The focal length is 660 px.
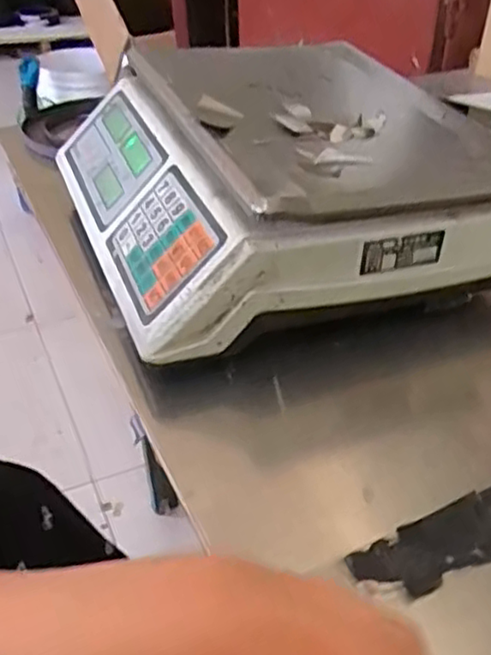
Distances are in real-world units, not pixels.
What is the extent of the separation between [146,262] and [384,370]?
0.650ft

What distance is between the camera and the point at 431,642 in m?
0.299

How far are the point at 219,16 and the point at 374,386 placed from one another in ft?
5.293

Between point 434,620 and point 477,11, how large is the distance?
3.250 feet

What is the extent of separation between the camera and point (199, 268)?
0.434 m

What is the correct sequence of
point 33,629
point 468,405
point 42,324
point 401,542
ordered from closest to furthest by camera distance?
point 33,629 < point 401,542 < point 468,405 < point 42,324

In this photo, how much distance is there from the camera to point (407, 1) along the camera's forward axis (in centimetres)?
106.0

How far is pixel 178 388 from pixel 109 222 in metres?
0.158

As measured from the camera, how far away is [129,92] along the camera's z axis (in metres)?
0.628

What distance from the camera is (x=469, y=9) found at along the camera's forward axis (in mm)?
1039

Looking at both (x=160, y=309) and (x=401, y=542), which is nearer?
(x=401, y=542)

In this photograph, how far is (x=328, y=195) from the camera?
425 mm

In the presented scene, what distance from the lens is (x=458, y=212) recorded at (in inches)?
18.23

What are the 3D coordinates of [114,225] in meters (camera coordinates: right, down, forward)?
(-0.102, -0.078, 0.537)

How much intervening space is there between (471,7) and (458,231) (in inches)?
28.61

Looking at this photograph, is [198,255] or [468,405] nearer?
[198,255]

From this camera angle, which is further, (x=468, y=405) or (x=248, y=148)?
(x=468, y=405)

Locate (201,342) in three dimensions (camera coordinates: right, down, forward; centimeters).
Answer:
(-2.8, 1.0, 43.8)

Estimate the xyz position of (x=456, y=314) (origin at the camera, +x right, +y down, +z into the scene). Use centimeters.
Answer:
(17.1, -1.1, 53.1)

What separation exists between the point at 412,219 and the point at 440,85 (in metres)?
0.737

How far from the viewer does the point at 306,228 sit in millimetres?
426

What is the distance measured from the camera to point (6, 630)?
0.514 ft

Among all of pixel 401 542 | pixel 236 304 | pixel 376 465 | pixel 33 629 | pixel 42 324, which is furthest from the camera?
pixel 42 324
